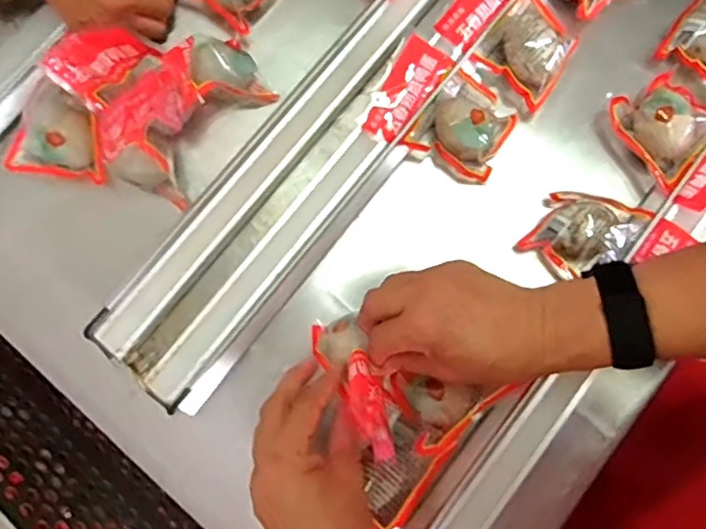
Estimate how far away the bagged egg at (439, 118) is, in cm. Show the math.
Opposite edges: (381, 80), (503, 143)
Real size ≈ 11.8 cm
Size in the image = √((503 - 381)² + (143 - 80)²) = 137 px
Focal length ≈ 590 px
Depth = focal length × real size / size in the image = 590 × 11.8 / 137 = 50.8 cm
